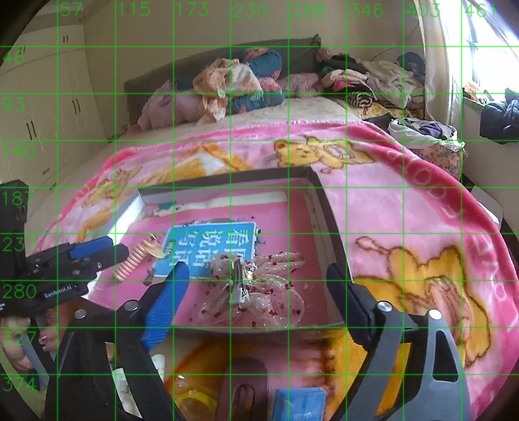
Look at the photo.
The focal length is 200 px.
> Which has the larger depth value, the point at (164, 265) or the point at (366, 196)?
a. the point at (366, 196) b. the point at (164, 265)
a. the point at (366, 196)
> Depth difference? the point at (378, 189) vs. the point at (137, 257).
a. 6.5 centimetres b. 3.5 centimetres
a. 6.5 centimetres
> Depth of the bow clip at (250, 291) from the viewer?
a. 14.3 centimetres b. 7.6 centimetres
a. 14.3 centimetres
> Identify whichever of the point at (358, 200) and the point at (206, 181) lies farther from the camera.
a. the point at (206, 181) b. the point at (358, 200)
a. the point at (206, 181)
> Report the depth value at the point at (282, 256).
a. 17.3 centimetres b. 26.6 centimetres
a. 17.3 centimetres
